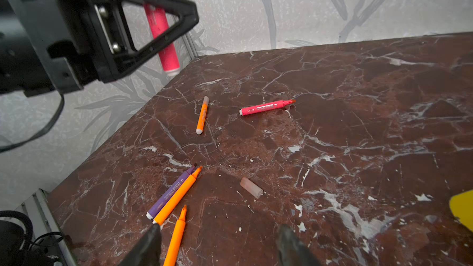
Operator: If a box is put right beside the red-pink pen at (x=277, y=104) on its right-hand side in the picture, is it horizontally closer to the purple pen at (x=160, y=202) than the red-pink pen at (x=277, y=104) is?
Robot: no
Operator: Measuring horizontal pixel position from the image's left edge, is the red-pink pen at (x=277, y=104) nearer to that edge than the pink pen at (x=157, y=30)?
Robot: no
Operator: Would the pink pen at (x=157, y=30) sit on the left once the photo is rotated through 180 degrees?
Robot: no
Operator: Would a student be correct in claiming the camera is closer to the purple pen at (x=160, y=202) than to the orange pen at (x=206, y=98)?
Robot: yes
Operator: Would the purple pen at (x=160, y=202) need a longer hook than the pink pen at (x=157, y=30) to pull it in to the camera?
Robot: yes
